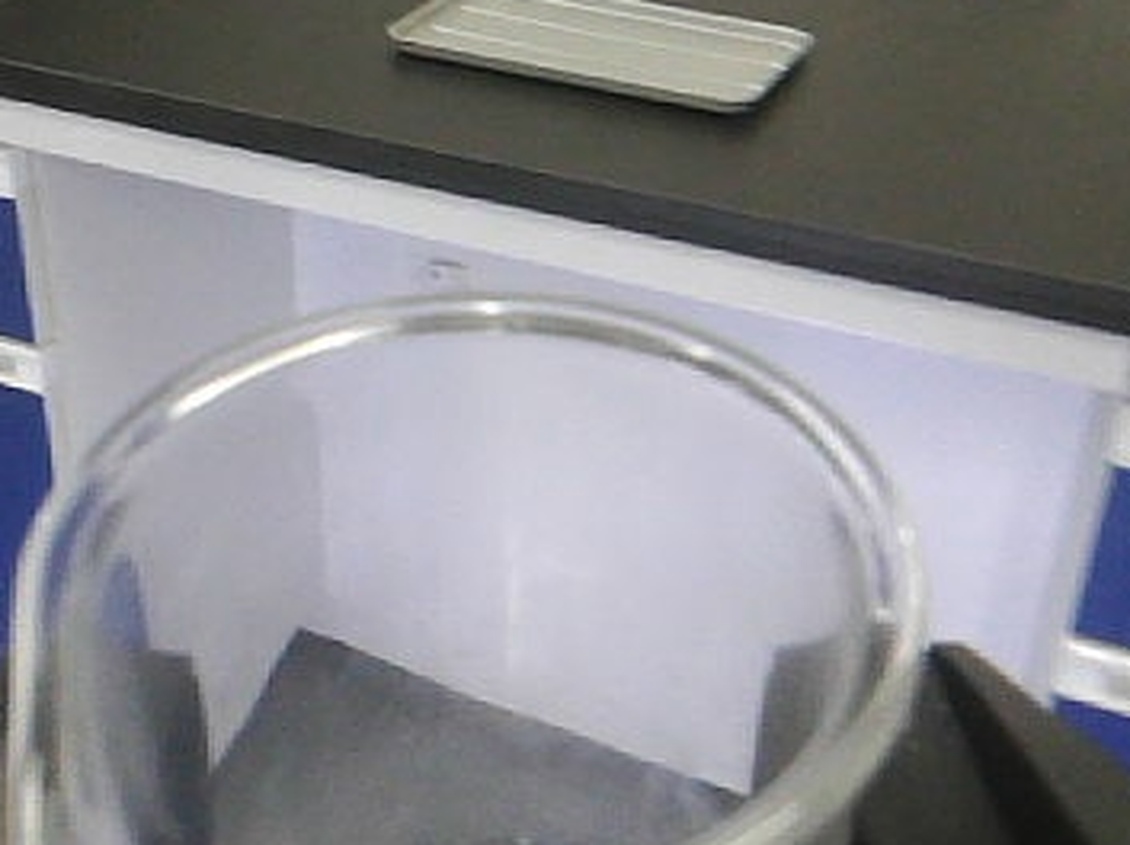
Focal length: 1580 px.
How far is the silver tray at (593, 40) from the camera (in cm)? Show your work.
Actual size ≈ 24.4 cm
Edge pixels: (418, 8), (783, 75)
Size in the image = √((783 - 418)² + (75 - 8)²) = 371 px
Depth = focal length × actual size / size in the image = 1580 × 24.4 / 371 = 103.9 cm
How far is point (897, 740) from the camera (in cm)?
10.0
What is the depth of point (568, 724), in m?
0.128
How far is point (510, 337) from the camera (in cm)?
12.2
